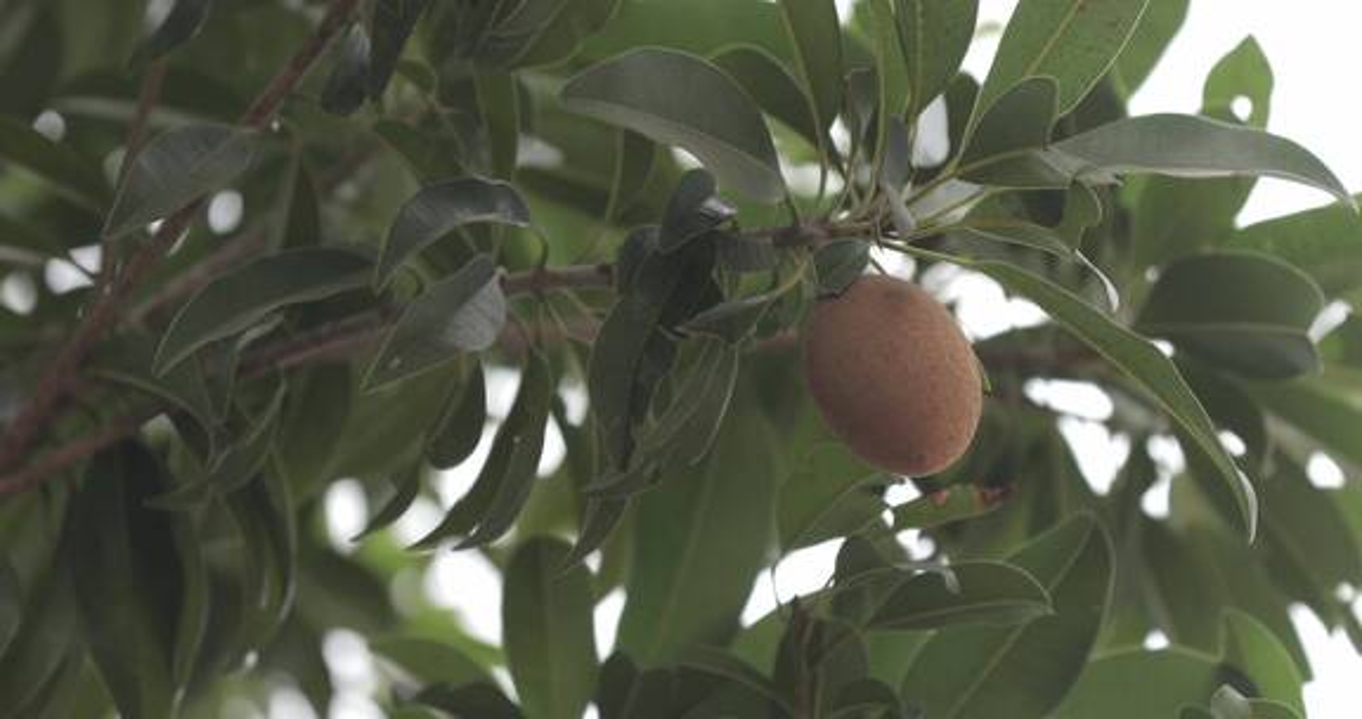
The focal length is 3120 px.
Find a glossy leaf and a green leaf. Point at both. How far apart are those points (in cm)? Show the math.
Glossy leaf: pixel (1197, 152), depth ≈ 99.3 cm
Green leaf: pixel (1136, 370), depth ≈ 99.2 cm
Offset across the image ≈ 7.2 cm
Depth offset = 99.3 - 99.2 = 0.1 cm
Straight-line distance = √(offset across the image² + depth offset²) = √(7.2² + 0.1²) = 7.2 cm
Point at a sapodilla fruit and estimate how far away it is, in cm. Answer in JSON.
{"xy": [894, 377], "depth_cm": 97.0}
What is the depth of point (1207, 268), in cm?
129.5
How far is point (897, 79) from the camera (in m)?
1.066
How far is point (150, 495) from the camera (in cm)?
120.9
